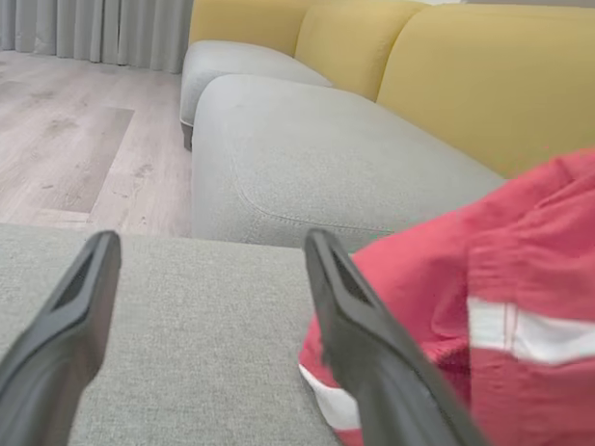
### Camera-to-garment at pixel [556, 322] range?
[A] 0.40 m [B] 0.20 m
B

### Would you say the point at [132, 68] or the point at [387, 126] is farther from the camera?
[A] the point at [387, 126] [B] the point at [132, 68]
B

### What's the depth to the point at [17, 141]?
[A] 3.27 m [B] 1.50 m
B

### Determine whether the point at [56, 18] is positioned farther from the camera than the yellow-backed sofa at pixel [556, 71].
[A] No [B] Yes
B

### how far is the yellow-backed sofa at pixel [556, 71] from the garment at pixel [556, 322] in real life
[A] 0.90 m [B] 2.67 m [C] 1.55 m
A

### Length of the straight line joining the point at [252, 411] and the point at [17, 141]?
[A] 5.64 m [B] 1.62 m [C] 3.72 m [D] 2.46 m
B

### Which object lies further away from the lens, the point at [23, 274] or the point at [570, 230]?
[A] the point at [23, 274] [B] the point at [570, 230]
A

